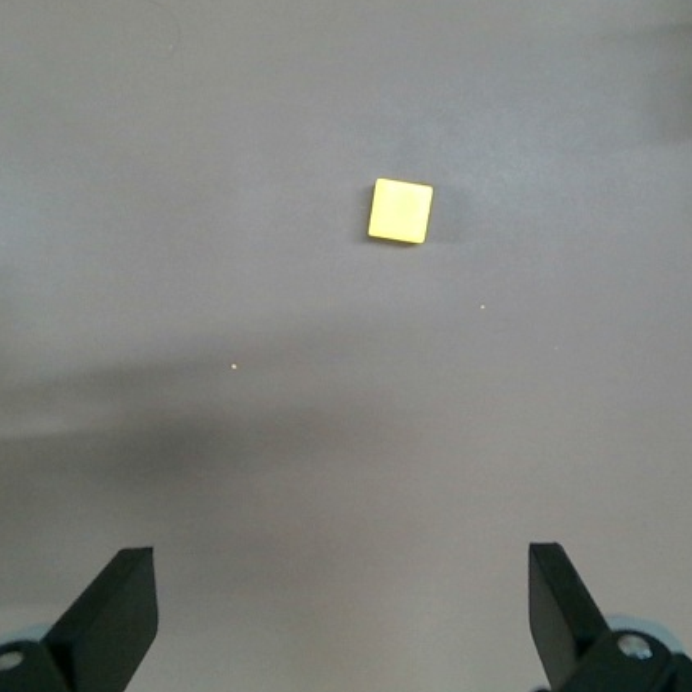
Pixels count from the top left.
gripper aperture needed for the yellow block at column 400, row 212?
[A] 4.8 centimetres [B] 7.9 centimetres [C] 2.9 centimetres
A
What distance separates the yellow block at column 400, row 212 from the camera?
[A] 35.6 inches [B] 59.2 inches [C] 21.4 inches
C
